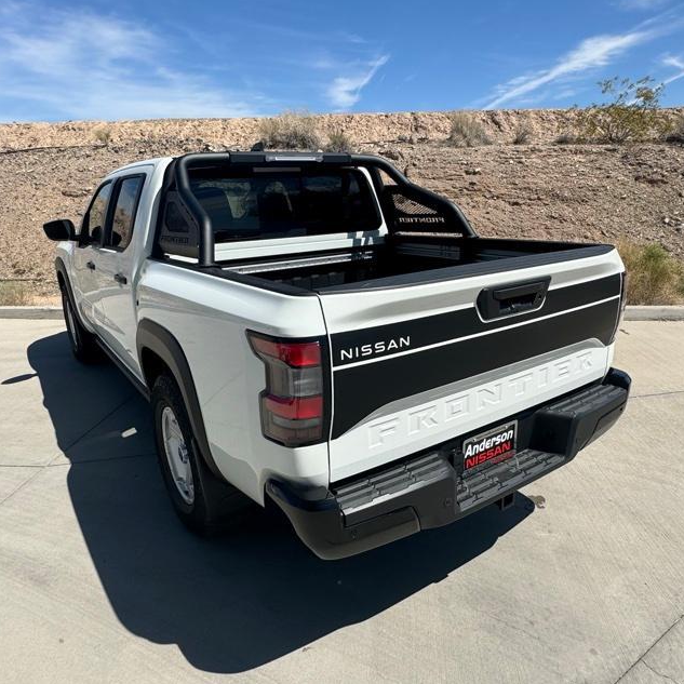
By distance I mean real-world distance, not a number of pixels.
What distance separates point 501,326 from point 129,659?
6.69 ft

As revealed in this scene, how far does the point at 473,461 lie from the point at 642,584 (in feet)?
3.47

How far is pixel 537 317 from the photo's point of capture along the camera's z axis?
258cm

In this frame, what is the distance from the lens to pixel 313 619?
2614mm

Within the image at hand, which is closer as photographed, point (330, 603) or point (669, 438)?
point (330, 603)

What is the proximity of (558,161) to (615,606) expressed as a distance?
555 inches

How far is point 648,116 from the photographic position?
17294mm

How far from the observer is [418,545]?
10.2 feet

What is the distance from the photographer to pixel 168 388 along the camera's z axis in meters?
3.05

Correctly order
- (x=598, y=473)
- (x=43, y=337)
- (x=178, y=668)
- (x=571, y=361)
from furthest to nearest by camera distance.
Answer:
(x=43, y=337) → (x=598, y=473) → (x=571, y=361) → (x=178, y=668)

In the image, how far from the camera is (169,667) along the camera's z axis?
7.80 ft

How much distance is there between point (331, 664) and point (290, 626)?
285mm

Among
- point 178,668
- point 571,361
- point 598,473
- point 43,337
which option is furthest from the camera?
point 43,337

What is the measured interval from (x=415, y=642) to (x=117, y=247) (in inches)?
118

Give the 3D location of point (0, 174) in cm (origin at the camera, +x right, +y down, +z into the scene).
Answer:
(-987, -484, 1715)

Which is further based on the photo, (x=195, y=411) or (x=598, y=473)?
(x=598, y=473)

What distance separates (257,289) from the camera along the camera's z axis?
2.20 m

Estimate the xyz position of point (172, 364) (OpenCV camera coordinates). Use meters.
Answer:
(-0.81, 0.11, 2.82)

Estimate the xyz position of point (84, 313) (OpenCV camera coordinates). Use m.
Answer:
(-2.34, -0.26, 5.40)

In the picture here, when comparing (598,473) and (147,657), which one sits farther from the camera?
(598,473)

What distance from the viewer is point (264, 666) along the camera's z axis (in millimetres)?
2372

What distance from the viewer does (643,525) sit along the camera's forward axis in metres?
3.20

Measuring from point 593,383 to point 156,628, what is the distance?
2.40m
